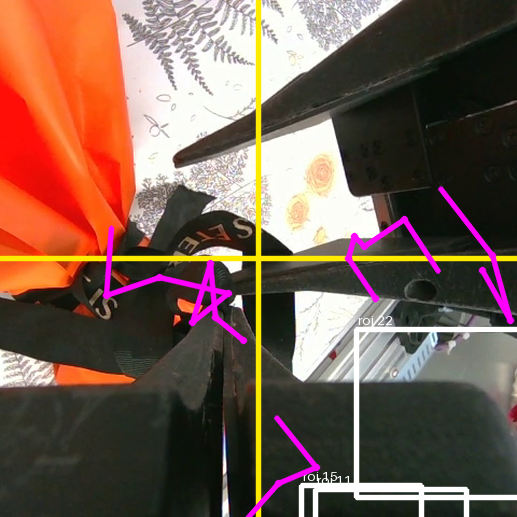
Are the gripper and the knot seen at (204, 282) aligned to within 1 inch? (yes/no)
yes
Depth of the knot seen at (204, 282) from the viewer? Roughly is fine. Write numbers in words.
six inches
